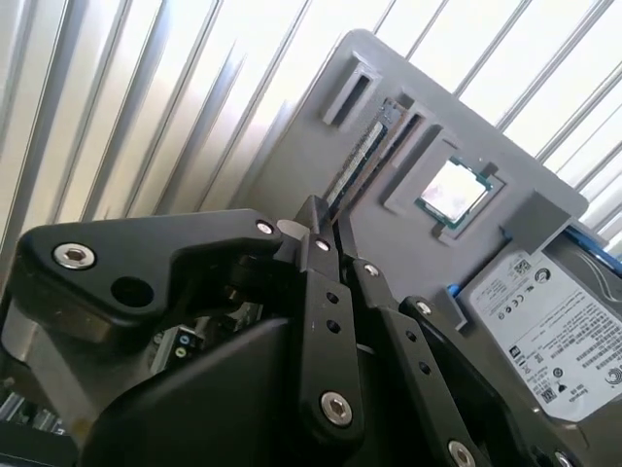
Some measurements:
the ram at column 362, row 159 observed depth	144 millimetres
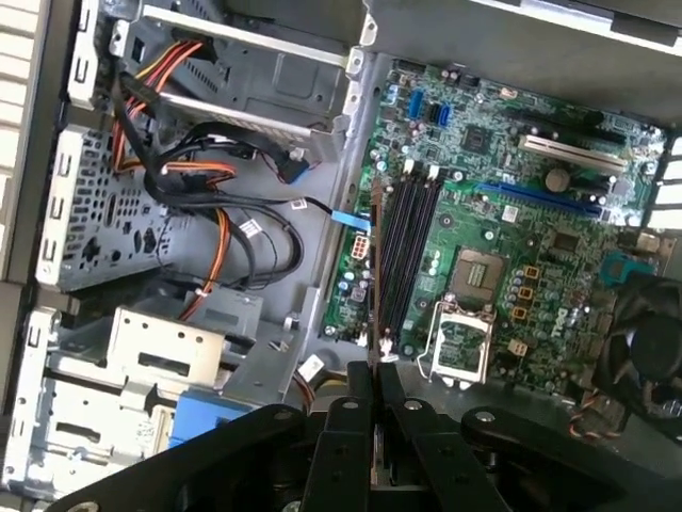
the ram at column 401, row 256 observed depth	361 millimetres
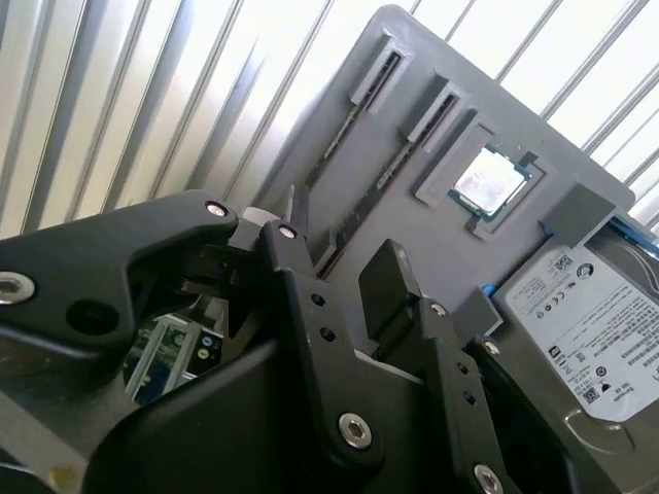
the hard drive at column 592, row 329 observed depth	214 millimetres
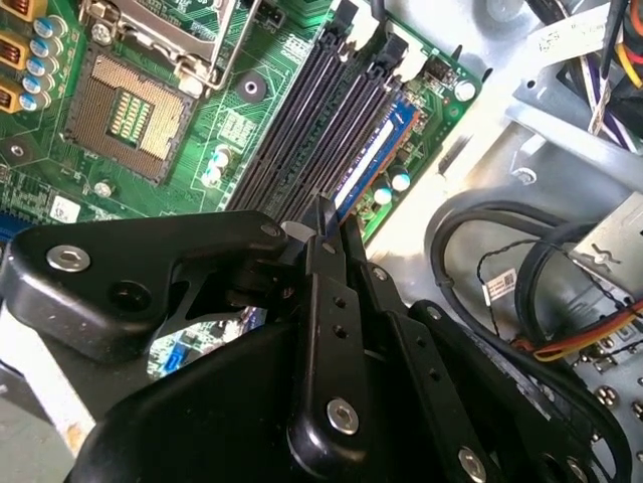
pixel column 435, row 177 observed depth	192 millimetres
